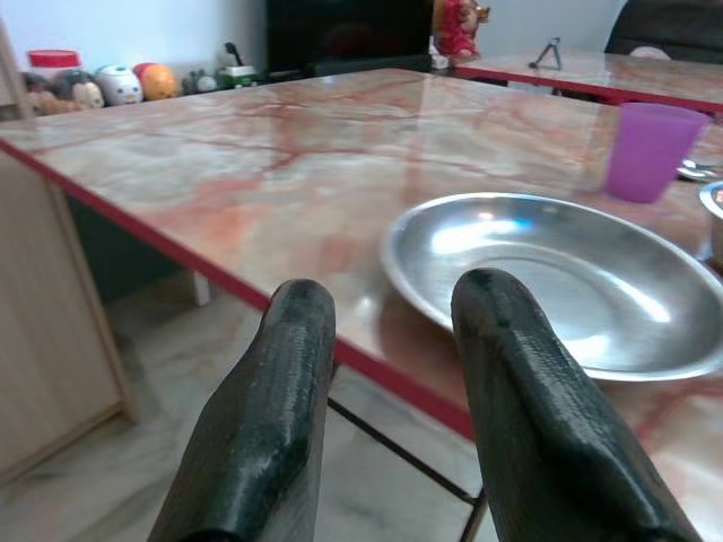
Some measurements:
From where the picture was taken, pixel column 445, row 413 is about 8.8 inches away.
From where the picture was taken, pixel column 16, row 404 is about 32.4 inches away.
From where the picture was taken, pixel column 80, row 384 is about 35.6 inches away.
